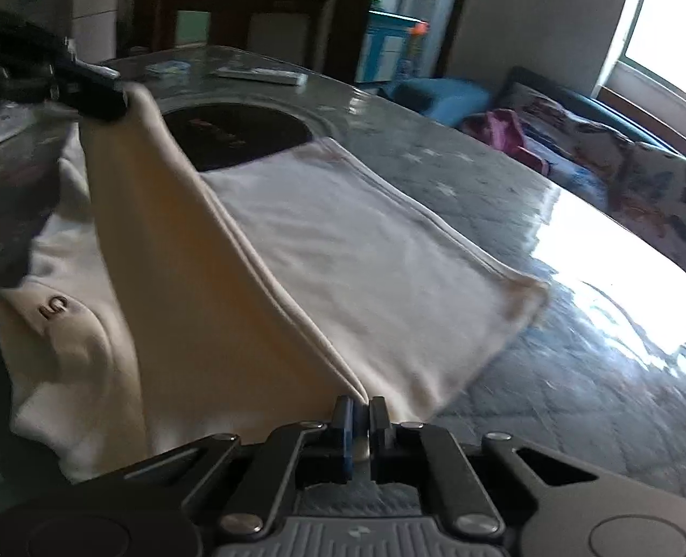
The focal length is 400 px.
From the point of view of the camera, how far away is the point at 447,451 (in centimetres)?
8.2

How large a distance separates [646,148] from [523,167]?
133.4cm

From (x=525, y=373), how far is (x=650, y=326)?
0.20 meters

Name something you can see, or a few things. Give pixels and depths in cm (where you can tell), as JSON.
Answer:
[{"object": "glass-topped table", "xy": [600, 368]}, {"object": "cream garment", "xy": [348, 272], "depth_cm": 27.3}, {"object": "remote", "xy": [262, 75], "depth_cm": 63.9}]

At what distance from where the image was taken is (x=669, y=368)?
266 mm

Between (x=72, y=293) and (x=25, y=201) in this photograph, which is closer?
(x=72, y=293)

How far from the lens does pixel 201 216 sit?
15.1 cm

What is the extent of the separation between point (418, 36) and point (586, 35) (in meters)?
2.29

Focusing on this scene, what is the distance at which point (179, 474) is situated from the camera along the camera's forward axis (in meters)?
0.07

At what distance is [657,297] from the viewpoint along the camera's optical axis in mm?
351

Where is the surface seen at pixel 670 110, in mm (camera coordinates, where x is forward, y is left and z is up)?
(1615, -1908, 1058)

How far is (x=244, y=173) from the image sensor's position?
35.7 centimetres

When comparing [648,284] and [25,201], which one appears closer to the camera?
[25,201]

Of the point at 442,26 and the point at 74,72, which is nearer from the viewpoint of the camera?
the point at 74,72

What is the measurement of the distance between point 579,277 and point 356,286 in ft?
0.76

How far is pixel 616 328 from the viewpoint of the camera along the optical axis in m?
0.29

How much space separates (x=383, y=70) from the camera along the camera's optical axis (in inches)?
126.97

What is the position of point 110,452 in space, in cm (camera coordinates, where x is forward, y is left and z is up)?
(14.8, 10.8, -7.7)
